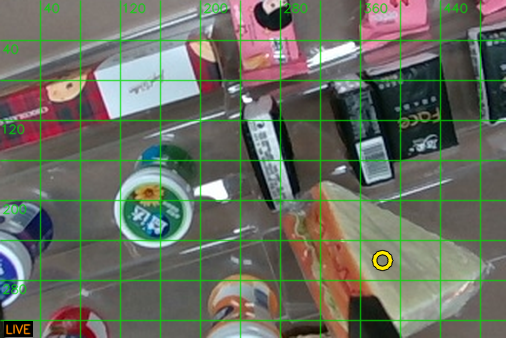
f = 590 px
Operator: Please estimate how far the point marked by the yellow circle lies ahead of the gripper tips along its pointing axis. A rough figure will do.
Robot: Approximately 196 millimetres.
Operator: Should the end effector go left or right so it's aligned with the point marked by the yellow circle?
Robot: It's right for the point marked by the yellow circle.
